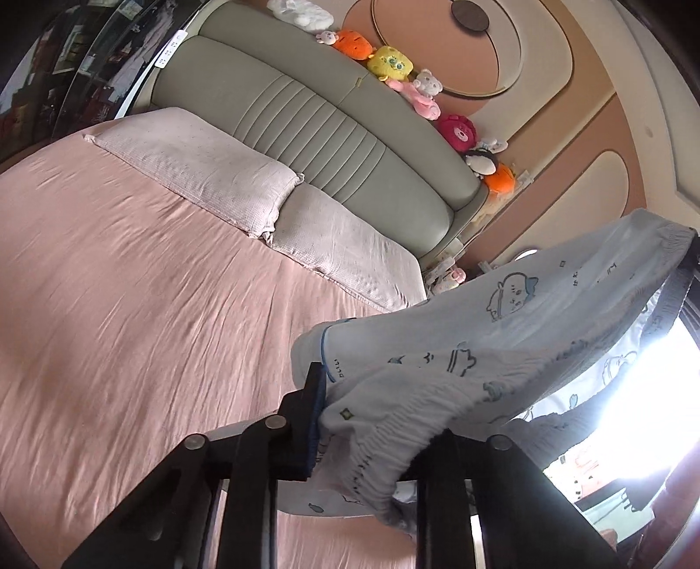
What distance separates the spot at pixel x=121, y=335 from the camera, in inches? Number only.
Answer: 11.8
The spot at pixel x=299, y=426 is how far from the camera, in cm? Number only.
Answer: 8.0
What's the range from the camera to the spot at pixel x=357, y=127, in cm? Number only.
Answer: 87.1
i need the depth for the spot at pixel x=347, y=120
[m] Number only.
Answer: 0.849
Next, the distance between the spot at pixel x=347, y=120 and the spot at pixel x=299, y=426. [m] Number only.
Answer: 1.048
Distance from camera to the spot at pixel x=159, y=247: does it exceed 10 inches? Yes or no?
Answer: yes
